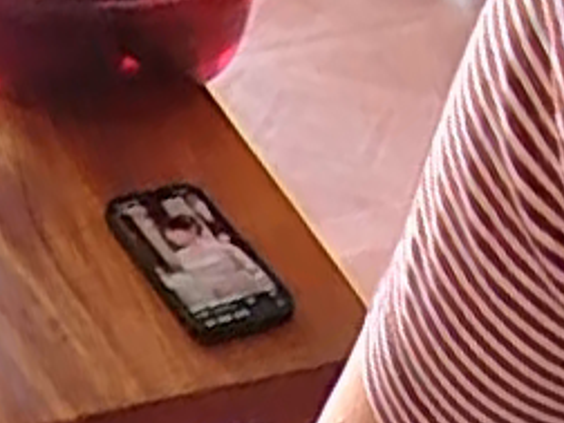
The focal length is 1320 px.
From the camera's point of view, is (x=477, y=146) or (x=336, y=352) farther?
(x=336, y=352)

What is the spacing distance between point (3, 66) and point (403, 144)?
106.9cm

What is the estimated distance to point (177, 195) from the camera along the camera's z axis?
102.3 cm

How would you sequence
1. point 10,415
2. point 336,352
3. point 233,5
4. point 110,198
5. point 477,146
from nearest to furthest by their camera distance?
1. point 477,146
2. point 10,415
3. point 336,352
4. point 110,198
5. point 233,5

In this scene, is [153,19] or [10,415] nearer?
[10,415]

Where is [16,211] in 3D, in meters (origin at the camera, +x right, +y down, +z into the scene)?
(-0.203, 0.000, 1.001)

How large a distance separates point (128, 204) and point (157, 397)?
0.668ft

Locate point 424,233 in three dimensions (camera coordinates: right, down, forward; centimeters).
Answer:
(3.5, 0.6, 32.6)

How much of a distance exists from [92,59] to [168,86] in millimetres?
76

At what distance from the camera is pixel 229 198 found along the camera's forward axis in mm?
1032

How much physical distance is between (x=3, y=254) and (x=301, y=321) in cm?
22.8

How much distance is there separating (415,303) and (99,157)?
0.75 m

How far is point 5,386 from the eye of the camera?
2.744 ft

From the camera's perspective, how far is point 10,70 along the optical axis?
1111mm

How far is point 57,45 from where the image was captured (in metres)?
1.12

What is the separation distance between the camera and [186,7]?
1079 mm

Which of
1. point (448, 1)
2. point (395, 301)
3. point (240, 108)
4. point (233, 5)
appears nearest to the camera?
point (395, 301)

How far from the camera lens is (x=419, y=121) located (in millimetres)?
2225

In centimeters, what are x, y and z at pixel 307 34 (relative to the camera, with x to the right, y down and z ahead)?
(4.5, -31.5, 238.0)

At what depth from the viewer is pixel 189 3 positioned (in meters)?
1.08

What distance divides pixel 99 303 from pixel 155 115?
0.24 m

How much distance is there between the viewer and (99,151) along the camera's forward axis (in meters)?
1.06
